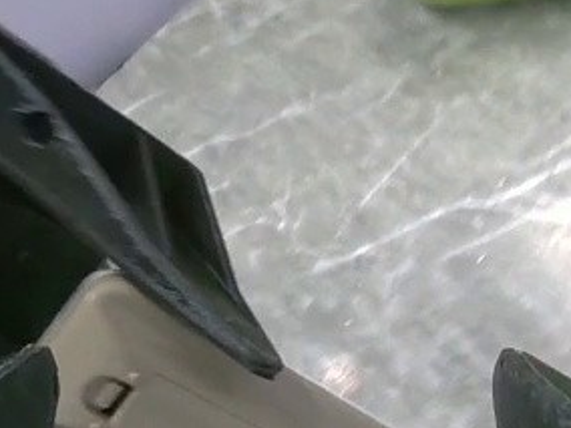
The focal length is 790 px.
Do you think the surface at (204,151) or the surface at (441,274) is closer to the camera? the surface at (441,274)
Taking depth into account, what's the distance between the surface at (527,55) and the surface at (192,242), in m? 0.349 m
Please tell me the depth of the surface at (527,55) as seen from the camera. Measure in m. 0.507 m
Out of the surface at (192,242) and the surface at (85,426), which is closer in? the surface at (85,426)
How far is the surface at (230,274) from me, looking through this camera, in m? 0.219 m
